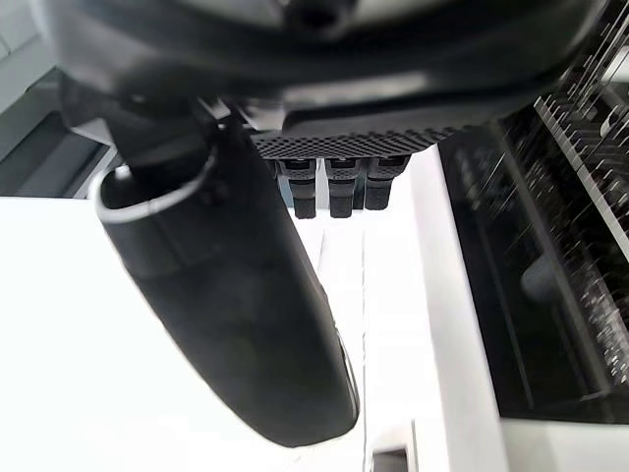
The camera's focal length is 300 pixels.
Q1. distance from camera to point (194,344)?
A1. approx. 2.6 inches

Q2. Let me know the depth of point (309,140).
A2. approx. 2.9 inches

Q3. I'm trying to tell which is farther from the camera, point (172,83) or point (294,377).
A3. point (294,377)

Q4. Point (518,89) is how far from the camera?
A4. approx. 2.0 inches

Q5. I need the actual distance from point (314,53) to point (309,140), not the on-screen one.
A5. approx. 1.2 inches

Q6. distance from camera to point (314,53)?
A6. approx. 1.7 inches

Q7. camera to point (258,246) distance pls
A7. approx. 2.4 inches

